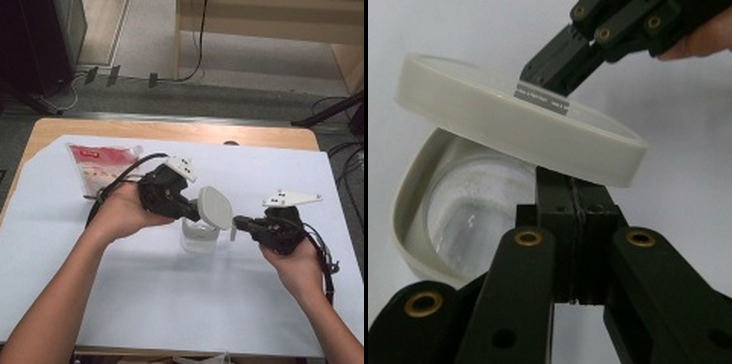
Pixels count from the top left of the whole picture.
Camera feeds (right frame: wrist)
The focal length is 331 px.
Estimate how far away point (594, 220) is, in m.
0.084
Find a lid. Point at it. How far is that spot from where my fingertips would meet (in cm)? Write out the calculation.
Where the fingertips would meet: at (559, 187), depth ≈ 11.2 cm
Lid: at (512, 114), depth ≈ 8.7 cm
Forward = object depth - fingertip depth = 8.7 - 11.2 = -2.5 cm
Right of the fingertips ≈ -1.4 cm
Down from the fingertips ≈ -2.0 cm
Straight-line distance = √(forward² + right² + down²) = √((-2.5)² + (-1.4)² + (-2.0)²) = 3.5 cm
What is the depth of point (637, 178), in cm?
26.7
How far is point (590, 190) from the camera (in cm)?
9.5
